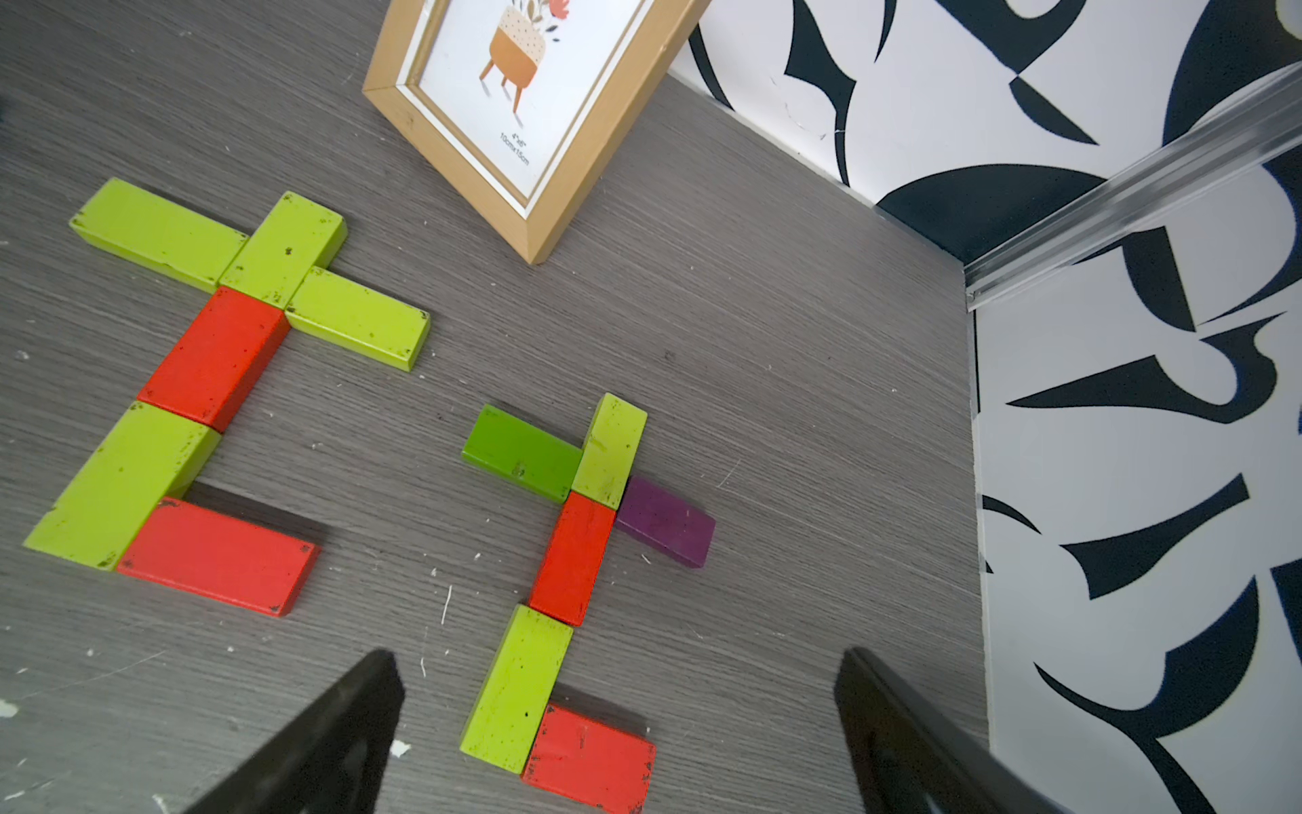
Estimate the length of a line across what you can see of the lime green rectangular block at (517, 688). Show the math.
True size ≈ 3.0 cm
Edges: (487, 676), (547, 700)
Apparent size = √((547 − 487)² + (700 − 676)²) = 65 px
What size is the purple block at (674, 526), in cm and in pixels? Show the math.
True size ≈ 5.8 cm
Edges: (622, 499), (709, 545)
Apparent size = √((709 − 622)² + (545 − 499)²) = 98 px
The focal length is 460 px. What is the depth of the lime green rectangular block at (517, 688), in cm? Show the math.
Depth = focal length × true size ÷ apparent size = 460 × 3.0 ÷ 65 = 21.2 cm
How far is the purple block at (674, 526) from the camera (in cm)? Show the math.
Depth = focal length × true size ÷ apparent size = 460 × 5.8 ÷ 98 = 27.2 cm
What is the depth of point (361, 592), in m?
0.213
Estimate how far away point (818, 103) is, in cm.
42.1
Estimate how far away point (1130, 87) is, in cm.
35.0
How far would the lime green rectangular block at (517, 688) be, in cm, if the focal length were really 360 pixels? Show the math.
Depth = focal length × true size ÷ apparent size = 360 × 3.0 ÷ 65 = 16.6 cm
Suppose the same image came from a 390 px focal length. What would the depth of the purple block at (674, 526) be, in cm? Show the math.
Depth = focal length × true size ÷ apparent size = 390 × 5.8 ÷ 98 = 23.1 cm
